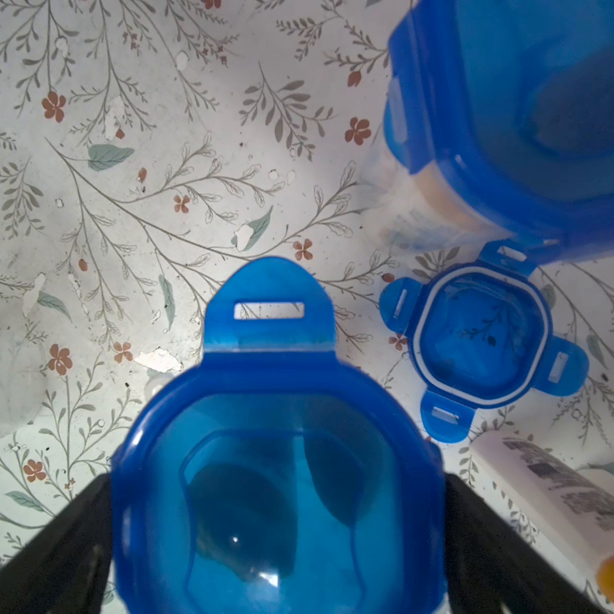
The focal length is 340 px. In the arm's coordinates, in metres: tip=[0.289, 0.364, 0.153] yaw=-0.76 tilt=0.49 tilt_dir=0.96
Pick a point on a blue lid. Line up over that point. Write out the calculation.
Blue lid: at (297, 535)
Where the gripper would land: (279, 496)
Error right in the picture ~ 0.005 m
Error up in the picture ~ -0.004 m
Picture right, in the arm's axes = (cos(yaw), sin(yaw)) = (cos(-0.76), sin(-0.76)) = (0.725, -0.689)
Picture up, in the arm's axes = (-sin(yaw), cos(yaw)) = (0.689, 0.725)
Move = error right * picture right + error up * picture up = 0.005 * (0.725, -0.689) + (-0.004) * (0.689, 0.725) = (0.001, -0.006) m
New position = tip + move = (0.289, 0.364) + (0.001, -0.006) = (0.290, 0.358) m
Length of the move = sqrt(0.001**2 + (-0.006)**2) = 0.006 m
Lined up to begin with (within 0.02 m)? 0.006 < 0.02, so yes
